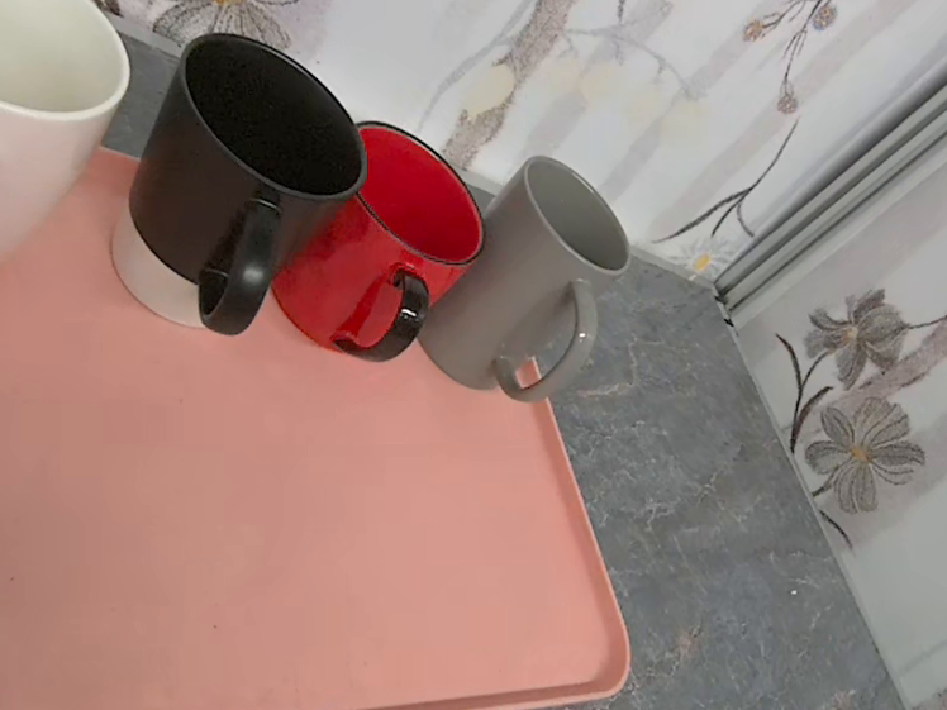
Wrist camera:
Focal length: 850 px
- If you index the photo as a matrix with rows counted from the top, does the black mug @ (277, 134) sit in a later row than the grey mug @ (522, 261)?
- no
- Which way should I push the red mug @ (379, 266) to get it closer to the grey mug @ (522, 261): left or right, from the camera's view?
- right
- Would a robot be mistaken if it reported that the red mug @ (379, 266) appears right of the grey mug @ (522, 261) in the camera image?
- yes
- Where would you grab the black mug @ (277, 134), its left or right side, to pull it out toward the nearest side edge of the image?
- left
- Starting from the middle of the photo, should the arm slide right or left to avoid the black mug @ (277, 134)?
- right
